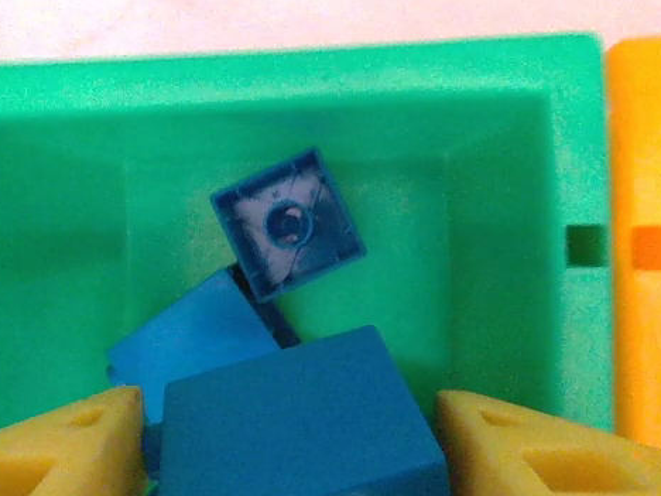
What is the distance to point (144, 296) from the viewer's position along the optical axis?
0.168 meters

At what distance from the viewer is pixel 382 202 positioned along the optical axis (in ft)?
0.547

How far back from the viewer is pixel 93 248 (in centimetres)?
14.4

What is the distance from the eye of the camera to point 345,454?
0.078 meters

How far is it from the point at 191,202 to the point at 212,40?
5.1cm

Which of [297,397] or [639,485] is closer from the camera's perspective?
[639,485]

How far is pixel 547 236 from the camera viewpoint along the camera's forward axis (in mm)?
95

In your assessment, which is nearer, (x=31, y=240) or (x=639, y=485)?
(x=639, y=485)

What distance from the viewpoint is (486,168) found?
0.419 ft

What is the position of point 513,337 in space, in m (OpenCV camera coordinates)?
(0.036, 0.017, 0.113)

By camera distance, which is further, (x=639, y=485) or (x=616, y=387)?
(x=616, y=387)

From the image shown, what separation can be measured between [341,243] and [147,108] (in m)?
0.069

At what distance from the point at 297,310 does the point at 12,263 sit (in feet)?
0.271

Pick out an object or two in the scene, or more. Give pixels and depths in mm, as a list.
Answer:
- blue brick (298, 475): 75 mm

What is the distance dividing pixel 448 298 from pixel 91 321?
0.330 ft

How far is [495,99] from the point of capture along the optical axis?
0.095 metres

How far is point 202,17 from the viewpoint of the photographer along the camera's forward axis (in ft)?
0.548

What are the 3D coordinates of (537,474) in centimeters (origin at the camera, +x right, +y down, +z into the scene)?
(2.6, 2.8, 7.4)
